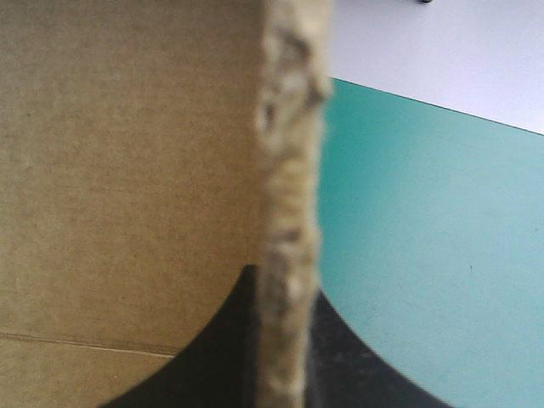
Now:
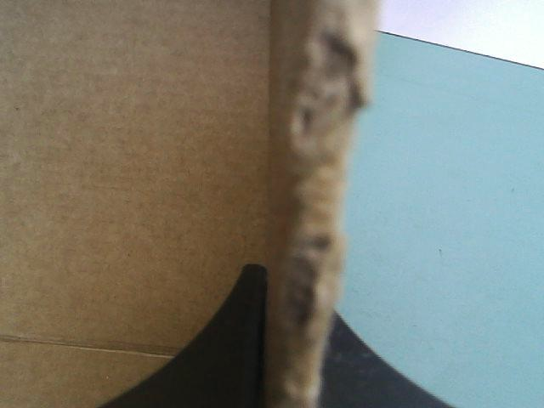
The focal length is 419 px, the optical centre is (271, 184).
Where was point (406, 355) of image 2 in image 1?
[433, 333]
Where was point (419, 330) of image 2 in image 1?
[446, 317]
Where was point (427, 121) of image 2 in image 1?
[472, 170]
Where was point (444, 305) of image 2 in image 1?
[468, 302]
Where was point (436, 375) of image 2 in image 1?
[455, 350]
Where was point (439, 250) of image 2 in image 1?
[470, 263]
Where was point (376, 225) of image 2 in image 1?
[422, 240]
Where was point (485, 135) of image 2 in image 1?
[519, 185]
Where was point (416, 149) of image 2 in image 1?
[460, 189]
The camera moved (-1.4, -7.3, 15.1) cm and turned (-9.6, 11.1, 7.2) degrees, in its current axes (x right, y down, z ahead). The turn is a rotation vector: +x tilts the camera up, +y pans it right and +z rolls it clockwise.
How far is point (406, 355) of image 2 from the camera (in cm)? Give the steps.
In image 1: (433, 333)
Lens distortion: small
Corrected for the turn = (433, 333) rotated by (9.6, -11.1, -7.2) degrees = (352, 238)
Parallax in y = 238 - 355 = -117 px
Pixels from centre = 238 - 184 = 54 px
Depth = (focal length * move down - pixels from centre * move ahead) / parallax = (419 * (-7.3) - 54 * 15.1) / (-117) = (-3058.7 - 815.4) / (-117) = -3874.1 / (-117) = 33.1 cm
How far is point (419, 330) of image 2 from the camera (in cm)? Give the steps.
In image 1: (446, 317)
Lens distortion: small
Corrected for the turn = (446, 317) rotated by (9.6, -11.1, -7.2) degrees = (362, 222)
Parallax in y = 222 - 330 = -108 px
Pixels from centre = 222 - 184 = 38 px
Depth = (focal length * move down - pixels from centre * move ahead) / parallax = (419 * (-7.3) - 38 * 15.1) / (-108) = (-3058.7 - 573.8) / (-108) = -3632.5 / (-108) = 33.6 cm
